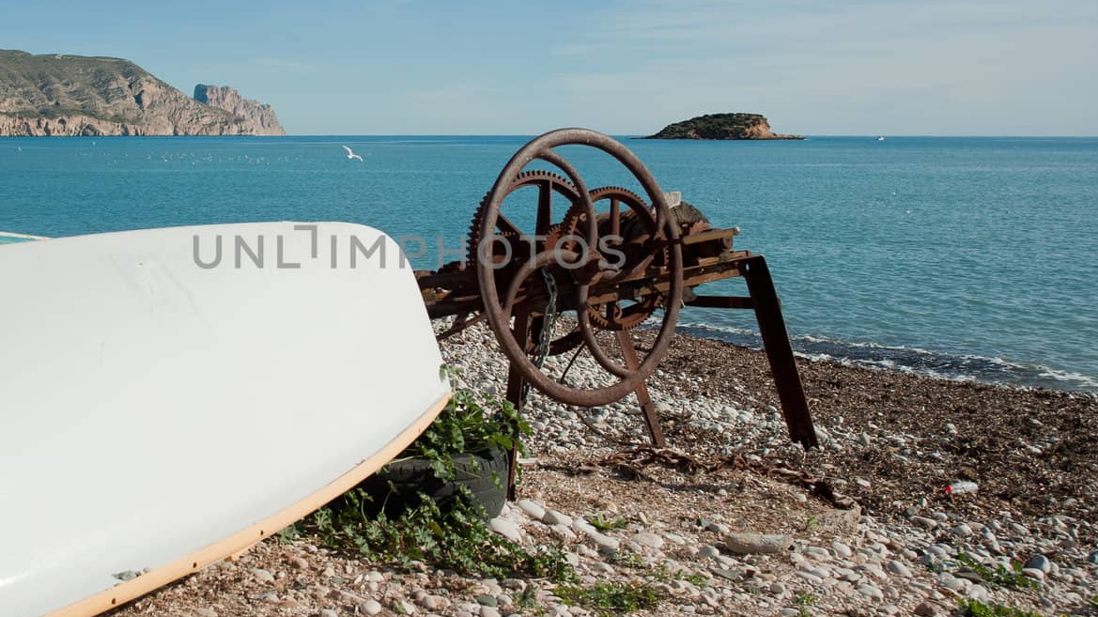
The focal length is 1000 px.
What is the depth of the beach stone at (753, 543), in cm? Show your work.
Edges: (722, 541), (793, 541)
Real span ≈ 41.0 cm
Span in the image = 793 - 722 = 71 px
Depth = focal length * real span / span in the image = 1000 * 41.0 / 71 = 577.5 cm
